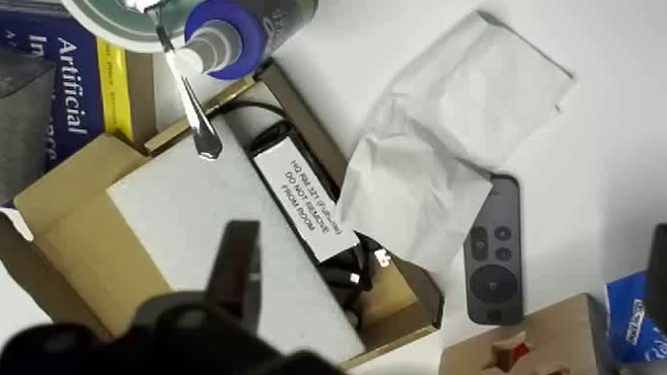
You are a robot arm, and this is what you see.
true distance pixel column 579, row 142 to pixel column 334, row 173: 19cm
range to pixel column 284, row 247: 59cm
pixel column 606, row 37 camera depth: 51cm
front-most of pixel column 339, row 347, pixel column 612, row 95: Pixel column 612, row 95
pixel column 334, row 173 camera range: 57cm
